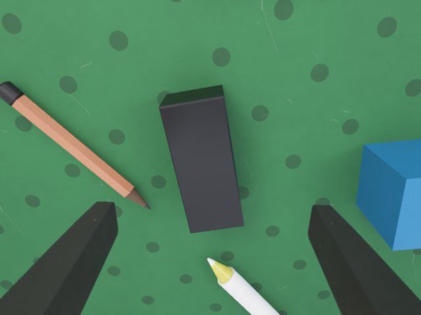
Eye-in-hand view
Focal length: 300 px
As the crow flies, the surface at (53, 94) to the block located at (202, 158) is 8.0 cm.
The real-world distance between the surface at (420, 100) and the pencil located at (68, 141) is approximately 17.3 cm.
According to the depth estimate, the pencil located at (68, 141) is 14.5 cm from the camera.
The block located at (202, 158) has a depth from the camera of 13.0 cm.
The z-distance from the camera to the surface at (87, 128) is 15.1 cm.
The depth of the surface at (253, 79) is 14.0 cm.
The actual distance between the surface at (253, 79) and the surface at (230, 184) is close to 5.1 cm.
